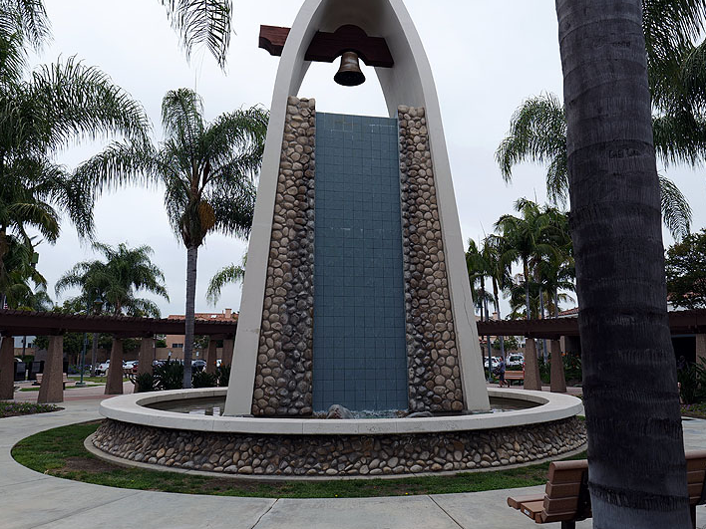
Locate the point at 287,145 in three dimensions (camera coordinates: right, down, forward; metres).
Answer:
(-1.41, -2.59, 11.62)

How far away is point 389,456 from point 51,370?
1847cm

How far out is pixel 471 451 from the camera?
829 cm

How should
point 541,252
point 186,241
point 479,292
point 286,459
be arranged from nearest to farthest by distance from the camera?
point 286,459 → point 186,241 → point 541,252 → point 479,292

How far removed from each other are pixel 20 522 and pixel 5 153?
13.1m

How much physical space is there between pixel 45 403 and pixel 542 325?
2084cm

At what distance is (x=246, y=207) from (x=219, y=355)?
4433 centimetres

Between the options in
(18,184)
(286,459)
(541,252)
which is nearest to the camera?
(286,459)

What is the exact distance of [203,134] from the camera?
22284mm

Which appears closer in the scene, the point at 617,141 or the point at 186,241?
the point at 617,141

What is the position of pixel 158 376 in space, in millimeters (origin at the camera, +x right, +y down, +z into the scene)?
(-8978, 5136, 25234)

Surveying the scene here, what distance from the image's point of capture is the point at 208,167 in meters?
22.7

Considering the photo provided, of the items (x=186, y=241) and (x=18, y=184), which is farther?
(x=186, y=241)

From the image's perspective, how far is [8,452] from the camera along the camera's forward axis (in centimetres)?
989

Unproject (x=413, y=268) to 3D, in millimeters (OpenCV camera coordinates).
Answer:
(1305, 79, 11428)

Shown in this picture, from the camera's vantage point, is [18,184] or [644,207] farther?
[18,184]

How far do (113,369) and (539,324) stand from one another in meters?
19.9

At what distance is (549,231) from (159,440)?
3116cm

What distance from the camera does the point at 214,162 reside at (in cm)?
2271

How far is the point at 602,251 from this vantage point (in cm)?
259

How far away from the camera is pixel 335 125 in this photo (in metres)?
12.1

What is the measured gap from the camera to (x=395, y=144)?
39.9ft

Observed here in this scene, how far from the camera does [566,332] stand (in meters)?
23.8
